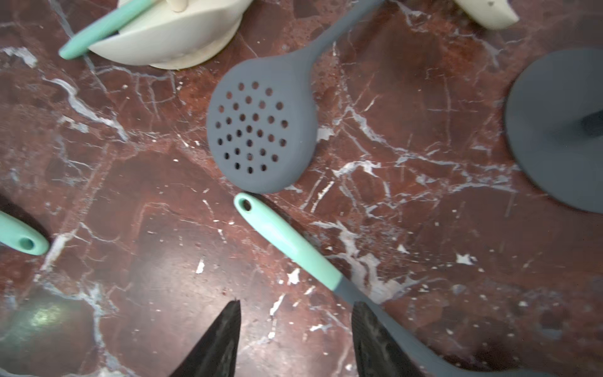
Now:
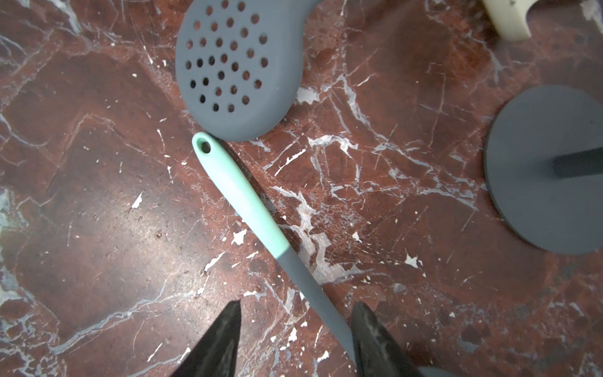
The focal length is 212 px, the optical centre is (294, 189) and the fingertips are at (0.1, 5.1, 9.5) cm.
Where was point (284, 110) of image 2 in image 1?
[310, 157]
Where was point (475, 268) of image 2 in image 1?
[532, 250]
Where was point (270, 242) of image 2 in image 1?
[324, 275]
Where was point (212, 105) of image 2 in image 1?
[246, 169]
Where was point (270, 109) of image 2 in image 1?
[298, 160]
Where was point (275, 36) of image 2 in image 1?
[290, 101]
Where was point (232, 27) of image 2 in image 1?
[251, 103]
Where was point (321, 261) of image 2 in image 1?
[375, 281]
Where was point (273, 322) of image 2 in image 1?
[345, 351]
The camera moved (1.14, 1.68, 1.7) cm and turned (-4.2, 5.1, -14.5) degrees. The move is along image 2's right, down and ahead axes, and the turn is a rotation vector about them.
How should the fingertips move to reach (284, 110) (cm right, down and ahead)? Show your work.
Match in image 1: (310, 157)
Lens distortion: small, but non-square pixels can throw off triangulation
Estimated depth ≈ 14.6 cm
Right of the camera ≈ -0.7 cm
Down from the camera ≈ -5.1 cm
Offset = (right, down, depth) − fingertips = (-0.7, -5.1, 14.6) − (0.1, 5.1, 9.5) = (-0.8, -10.2, 5.1) cm
Between the fingers? no
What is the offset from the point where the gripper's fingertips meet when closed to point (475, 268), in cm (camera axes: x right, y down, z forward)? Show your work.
Match in image 1: (532, 250)
Lens distortion: small, but non-square pixels can throw off triangulation
Estimated depth ≈ 17.8 cm
Right of the camera ≈ 15.2 cm
Down from the camera ≈ 6.1 cm
Offset = (right, down, depth) − fingertips = (15.2, 6.1, 17.8) − (0.1, 5.1, 9.5) = (15.1, 1.0, 8.3) cm
Between the fingers? no
